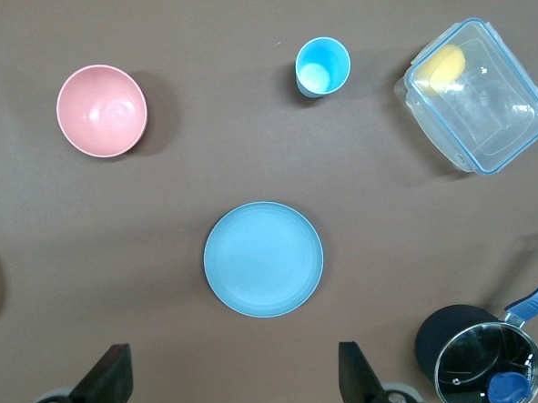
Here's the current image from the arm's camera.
the blue plate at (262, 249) distance (gripper tips): 0.440 metres
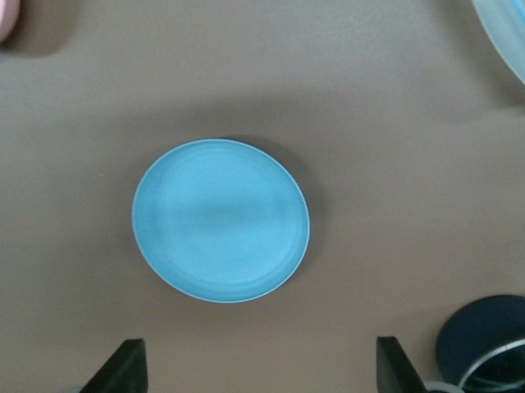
the light blue plate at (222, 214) distance (gripper tips): 0.300 metres
